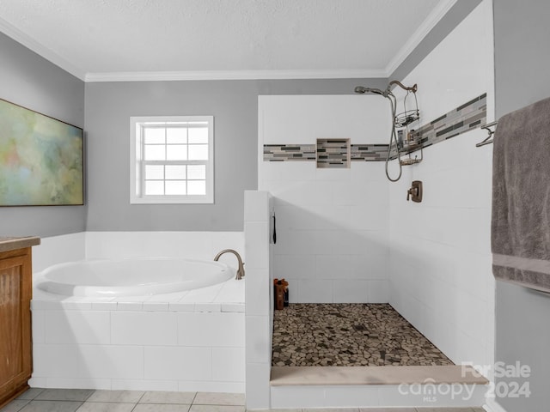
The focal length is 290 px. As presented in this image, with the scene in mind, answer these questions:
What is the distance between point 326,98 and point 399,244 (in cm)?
153

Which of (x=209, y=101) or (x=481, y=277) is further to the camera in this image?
(x=209, y=101)

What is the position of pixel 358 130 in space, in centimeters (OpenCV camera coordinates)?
(81, -74, 284)

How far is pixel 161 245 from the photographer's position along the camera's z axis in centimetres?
291

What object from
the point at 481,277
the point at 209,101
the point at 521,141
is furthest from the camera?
the point at 209,101

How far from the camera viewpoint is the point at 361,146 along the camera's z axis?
283 centimetres

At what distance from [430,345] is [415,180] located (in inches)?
46.4

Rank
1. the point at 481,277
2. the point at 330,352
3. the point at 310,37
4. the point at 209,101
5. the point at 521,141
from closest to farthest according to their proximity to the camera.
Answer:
the point at 521,141
the point at 481,277
the point at 330,352
the point at 310,37
the point at 209,101

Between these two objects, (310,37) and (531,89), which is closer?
(531,89)

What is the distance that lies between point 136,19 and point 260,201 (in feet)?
5.44

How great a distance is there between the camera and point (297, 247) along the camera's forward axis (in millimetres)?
2832

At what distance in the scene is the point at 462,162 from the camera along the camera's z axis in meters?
1.70

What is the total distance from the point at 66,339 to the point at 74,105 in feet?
7.09

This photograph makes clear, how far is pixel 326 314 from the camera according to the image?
2547 millimetres

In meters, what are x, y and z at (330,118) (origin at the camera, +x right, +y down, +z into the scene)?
(0.54, -0.85, 2.84)

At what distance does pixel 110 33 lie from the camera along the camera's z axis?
2201 millimetres

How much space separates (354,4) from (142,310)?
2.29 m

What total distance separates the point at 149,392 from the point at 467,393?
5.68 feet

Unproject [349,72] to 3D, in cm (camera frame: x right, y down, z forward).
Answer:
(72, -129, 283)

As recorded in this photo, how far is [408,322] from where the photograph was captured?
7.79ft

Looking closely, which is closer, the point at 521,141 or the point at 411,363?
the point at 521,141

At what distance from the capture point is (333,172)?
2.84m

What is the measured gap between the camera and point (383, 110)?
2830 mm
